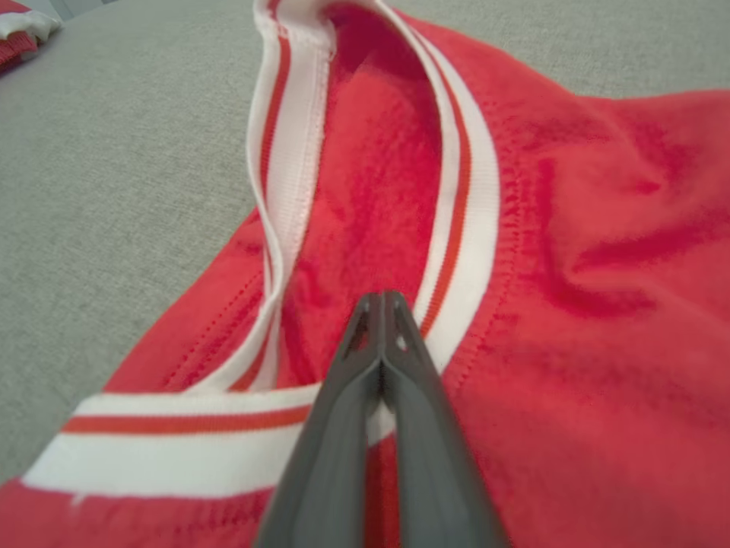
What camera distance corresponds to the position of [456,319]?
0.308 ft

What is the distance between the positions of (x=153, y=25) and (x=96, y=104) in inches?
4.96

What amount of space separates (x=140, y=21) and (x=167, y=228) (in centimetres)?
29.0

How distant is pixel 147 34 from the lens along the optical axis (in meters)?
0.289

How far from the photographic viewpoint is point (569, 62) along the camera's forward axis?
16.1 centimetres

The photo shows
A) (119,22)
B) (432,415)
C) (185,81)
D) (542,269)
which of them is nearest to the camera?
(432,415)

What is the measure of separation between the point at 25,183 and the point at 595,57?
286 mm

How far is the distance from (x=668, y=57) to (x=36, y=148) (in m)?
0.326

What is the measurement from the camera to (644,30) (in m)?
0.171

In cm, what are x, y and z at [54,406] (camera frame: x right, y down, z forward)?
(-9.9, 4.2, 11.7)

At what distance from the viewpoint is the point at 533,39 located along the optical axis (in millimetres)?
178

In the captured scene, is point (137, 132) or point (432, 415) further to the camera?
point (137, 132)

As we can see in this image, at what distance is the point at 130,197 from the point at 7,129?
6.56 inches

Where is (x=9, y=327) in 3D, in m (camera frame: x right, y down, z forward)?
(-0.136, 0.021, 0.139)

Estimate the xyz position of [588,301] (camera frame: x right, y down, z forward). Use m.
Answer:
(0.055, 0.007, 0.091)

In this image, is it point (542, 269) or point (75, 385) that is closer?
point (542, 269)

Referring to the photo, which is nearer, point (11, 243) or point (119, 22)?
point (11, 243)

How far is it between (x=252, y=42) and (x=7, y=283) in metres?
0.188

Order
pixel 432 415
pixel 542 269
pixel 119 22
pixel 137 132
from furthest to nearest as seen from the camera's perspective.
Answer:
1. pixel 119 22
2. pixel 137 132
3. pixel 542 269
4. pixel 432 415

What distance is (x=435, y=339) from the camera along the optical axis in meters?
0.092

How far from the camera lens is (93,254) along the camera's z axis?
0.486 ft

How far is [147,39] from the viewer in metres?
0.281

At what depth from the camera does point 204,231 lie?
14.0 cm
